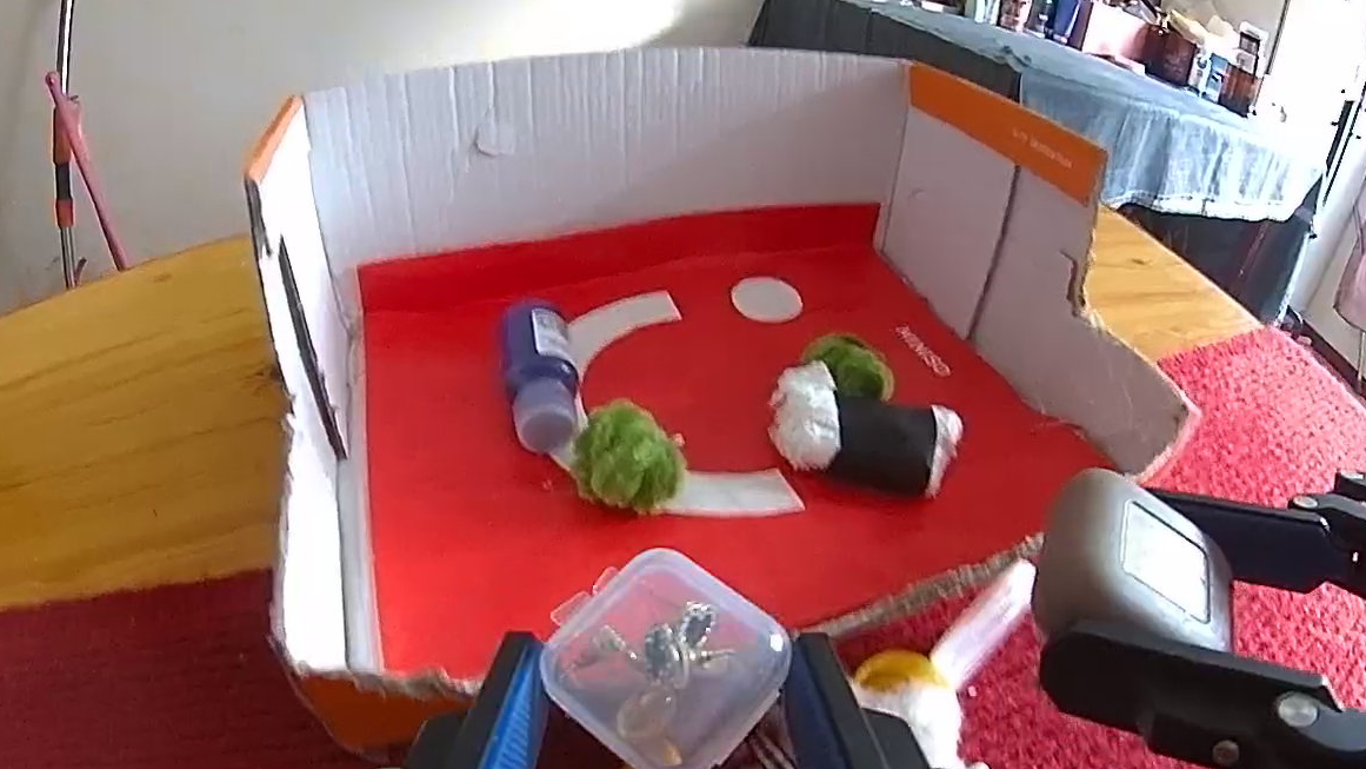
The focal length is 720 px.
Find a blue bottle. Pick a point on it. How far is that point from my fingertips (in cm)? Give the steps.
Where the fingertips would meet: at (663, 653), depth ≈ 13.1 cm
Blue bottle: at (538, 375), depth ≈ 24.2 cm
Forward = object depth - fingertip depth = 24.2 - 13.1 = 11.1 cm
Right of the fingertips ≈ -4.3 cm
Down from the fingertips ≈ -6.5 cm
Straight-line distance = sqrt(forward^2 + right^2 + down^2) = sqrt(11.1^2 + (-4.3)^2 + (-6.5)^2) = 13.6 cm
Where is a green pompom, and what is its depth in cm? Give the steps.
Position in the image: (630, 457)
Edge pixels: (578, 434), (682, 487)
Apparent size = sqrt((682 - 578)^2 + (487 - 434)^2) = 117 px
Actual size ≈ 3.6 cm
Distance from the camera = focal length * actual size / apparent size = 720 * 3.6 / 117 = 22.2 cm
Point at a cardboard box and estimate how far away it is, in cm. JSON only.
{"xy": [618, 125], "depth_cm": 28.1}
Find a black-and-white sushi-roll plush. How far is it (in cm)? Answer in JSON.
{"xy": [871, 437], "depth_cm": 23.0}
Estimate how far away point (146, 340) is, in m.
0.300
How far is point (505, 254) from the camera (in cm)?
29.9
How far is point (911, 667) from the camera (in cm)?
16.7
